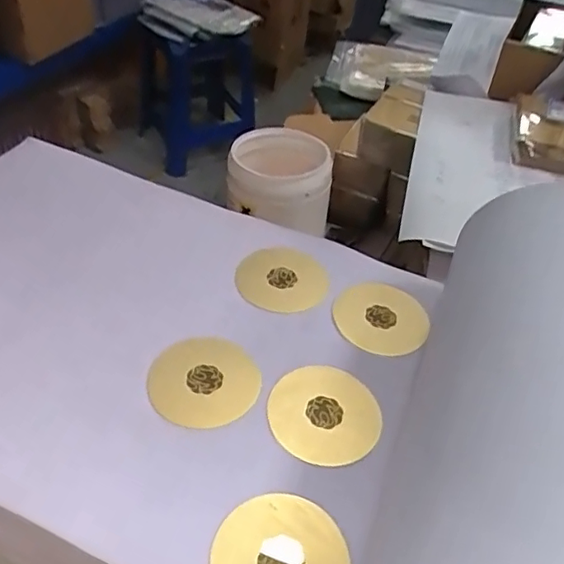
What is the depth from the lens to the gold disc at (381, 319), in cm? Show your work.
Edges: (332, 317), (429, 318)
Actual size across the line of sight ≈ 6.0 cm
Apparent size = √((429 − 332)² + (318 − 317)²) = 97 px
Focal length ≈ 590 px
Depth = focal length × actual size ÷ apparent size = 590 × 6.0 ÷ 97 = 36.5 cm
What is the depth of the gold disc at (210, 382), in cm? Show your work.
Edges: (146, 382), (261, 382)
Actual size across the line of sight ≈ 6.3 cm
Apparent size = 261 − 146 = 115 px
Depth = focal length × actual size ÷ apparent size = 590 × 6.3 ÷ 115 = 32.3 cm
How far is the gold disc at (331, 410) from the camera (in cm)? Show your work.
Edges: (267, 416), (382, 416)
Actual size across the line of sight ≈ 6.1 cm
Apparent size = 382 − 267 = 115 px
Depth = focal length × actual size ÷ apparent size = 590 × 6.1 ÷ 115 = 31.3 cm
